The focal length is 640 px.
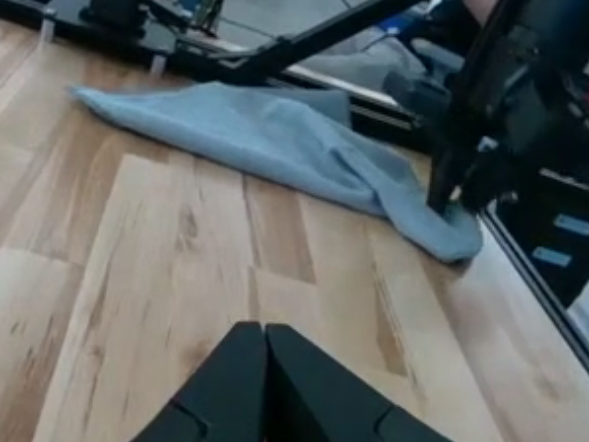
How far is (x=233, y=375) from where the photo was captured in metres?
0.080

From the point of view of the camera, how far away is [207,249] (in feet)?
1.231

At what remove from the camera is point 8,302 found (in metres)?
0.273

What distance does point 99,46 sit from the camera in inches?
23.38

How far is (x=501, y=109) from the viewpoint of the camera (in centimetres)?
47.9

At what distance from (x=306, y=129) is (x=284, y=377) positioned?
1.516 feet

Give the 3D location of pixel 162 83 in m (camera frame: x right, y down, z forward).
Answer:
(-0.124, -0.127, 0.587)

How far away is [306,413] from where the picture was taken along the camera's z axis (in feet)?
0.245

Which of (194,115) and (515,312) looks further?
(194,115)

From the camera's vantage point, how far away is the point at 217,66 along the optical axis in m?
0.625

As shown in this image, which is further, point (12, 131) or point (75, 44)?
point (75, 44)

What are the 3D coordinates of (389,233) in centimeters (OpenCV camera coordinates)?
(6.9, 1.0, 49.0)

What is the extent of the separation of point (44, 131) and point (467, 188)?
31.8 centimetres

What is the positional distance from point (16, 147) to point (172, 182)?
104 mm

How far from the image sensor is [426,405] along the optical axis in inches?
12.97

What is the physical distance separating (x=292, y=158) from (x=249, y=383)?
43.4cm

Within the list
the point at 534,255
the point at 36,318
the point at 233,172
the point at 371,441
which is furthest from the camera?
the point at 534,255

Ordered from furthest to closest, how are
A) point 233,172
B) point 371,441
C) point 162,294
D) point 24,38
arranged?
point 24,38 > point 233,172 > point 162,294 > point 371,441

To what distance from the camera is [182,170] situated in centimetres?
45.4

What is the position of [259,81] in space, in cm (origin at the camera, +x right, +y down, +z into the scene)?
(-3.7, -13.8, 64.2)

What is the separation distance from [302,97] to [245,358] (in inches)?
20.21

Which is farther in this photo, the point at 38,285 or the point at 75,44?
the point at 75,44

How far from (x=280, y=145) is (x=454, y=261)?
0.527 feet
